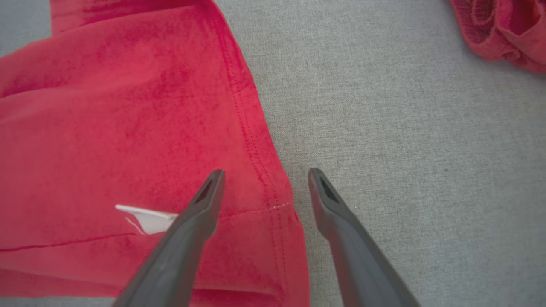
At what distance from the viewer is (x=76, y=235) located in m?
0.134

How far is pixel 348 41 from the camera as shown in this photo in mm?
157

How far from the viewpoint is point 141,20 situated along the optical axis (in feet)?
0.496

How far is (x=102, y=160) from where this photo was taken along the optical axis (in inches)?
5.57

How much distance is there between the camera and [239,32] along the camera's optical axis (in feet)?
0.537

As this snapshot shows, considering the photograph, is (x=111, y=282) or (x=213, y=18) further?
(x=213, y=18)

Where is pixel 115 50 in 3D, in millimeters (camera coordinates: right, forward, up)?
(-118, 152, 89)

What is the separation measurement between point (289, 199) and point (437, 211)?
0.094m

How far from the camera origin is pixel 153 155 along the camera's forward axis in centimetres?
14.3

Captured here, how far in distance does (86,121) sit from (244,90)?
0.113 meters

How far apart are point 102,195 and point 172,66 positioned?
0.338 feet

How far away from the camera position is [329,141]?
0.139 m

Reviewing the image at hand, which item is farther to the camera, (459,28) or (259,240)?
(459,28)

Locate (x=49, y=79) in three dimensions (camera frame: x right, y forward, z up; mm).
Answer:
(-167, 148, 67)

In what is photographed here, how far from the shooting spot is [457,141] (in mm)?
136

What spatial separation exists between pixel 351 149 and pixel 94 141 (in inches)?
6.95

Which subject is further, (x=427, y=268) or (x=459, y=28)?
(x=459, y=28)
